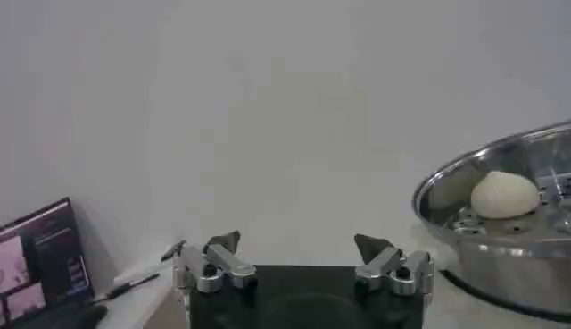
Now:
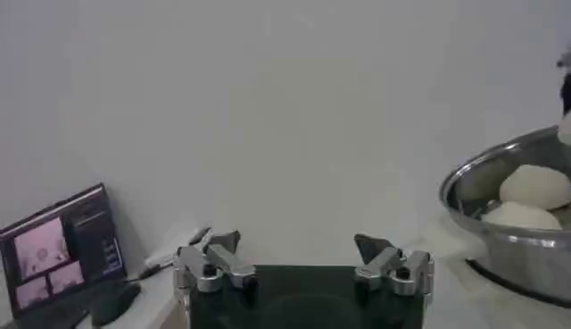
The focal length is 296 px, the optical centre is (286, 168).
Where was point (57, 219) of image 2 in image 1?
[17, 237]
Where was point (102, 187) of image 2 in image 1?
[67, 201]
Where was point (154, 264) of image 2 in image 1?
[124, 282]
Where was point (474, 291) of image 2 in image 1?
[448, 301]
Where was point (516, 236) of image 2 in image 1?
[486, 245]
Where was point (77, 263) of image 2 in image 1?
[38, 285]
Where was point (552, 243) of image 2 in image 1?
[520, 251]
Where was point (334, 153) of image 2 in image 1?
[310, 162]
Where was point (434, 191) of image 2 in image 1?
[407, 201]
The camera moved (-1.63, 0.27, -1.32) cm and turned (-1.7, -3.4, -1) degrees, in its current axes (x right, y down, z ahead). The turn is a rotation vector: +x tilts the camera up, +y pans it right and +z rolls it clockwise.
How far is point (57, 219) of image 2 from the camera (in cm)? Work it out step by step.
Match in image 1: (17, 237)
Lens distortion: small
Corrected for the turn = (17, 237) rotated by (1.7, 3.4, 1) degrees = (48, 220)
Disparity in x = 48 - 57 = -9 px, too small to triangulate
Depth: about 82.7 cm
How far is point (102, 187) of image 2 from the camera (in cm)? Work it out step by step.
Match in image 1: (67, 201)
Lens distortion: small
Corrected for the turn = (67, 201) rotated by (1.7, 3.4, 1) degrees = (93, 187)
Disparity in x = 93 - 102 = -9 px, too small to triangulate
Depth: about 80.6 cm
